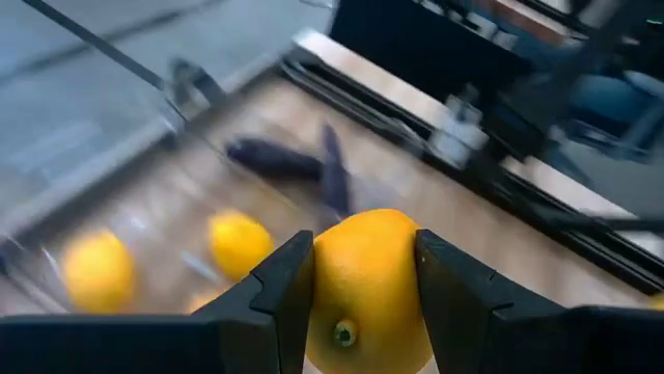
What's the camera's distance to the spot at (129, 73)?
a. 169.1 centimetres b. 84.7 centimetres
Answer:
a.
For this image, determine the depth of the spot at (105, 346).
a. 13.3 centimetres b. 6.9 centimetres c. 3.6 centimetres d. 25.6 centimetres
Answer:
c.
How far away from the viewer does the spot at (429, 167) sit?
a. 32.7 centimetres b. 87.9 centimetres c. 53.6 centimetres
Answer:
c.
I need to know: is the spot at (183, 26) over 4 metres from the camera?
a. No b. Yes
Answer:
a.
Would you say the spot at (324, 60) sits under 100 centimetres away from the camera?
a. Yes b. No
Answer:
a.
